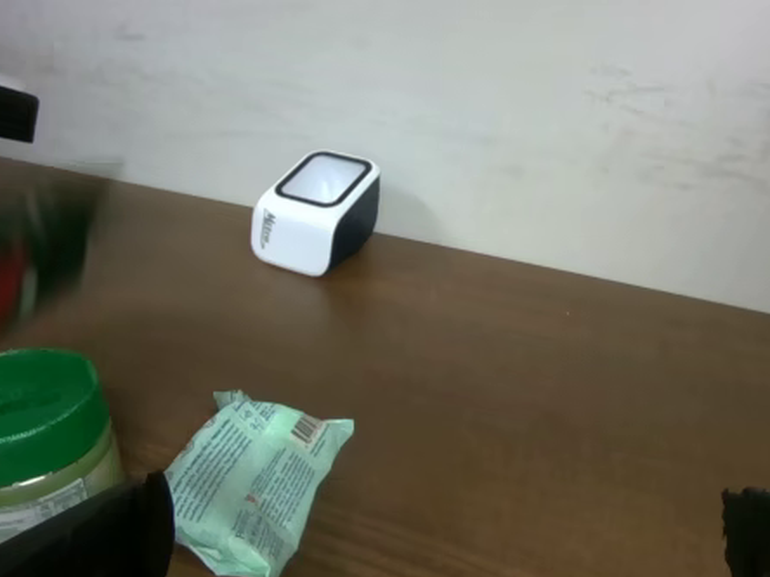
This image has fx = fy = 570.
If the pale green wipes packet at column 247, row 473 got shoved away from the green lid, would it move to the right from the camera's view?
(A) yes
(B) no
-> (A)
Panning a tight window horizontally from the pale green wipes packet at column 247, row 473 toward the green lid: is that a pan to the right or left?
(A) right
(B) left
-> (B)
